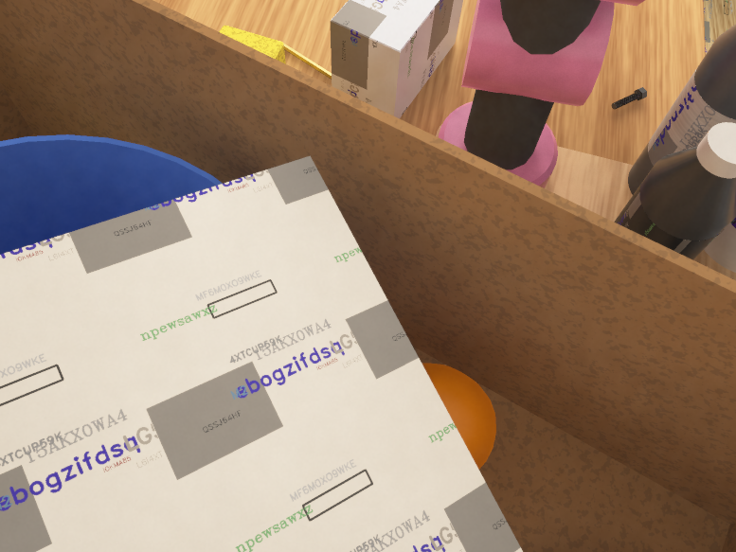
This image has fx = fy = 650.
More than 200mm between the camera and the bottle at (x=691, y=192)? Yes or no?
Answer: Yes.
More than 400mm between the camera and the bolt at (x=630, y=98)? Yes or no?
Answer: Yes.
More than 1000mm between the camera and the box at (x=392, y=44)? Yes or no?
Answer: No.
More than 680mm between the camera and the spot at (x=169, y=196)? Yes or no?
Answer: No.
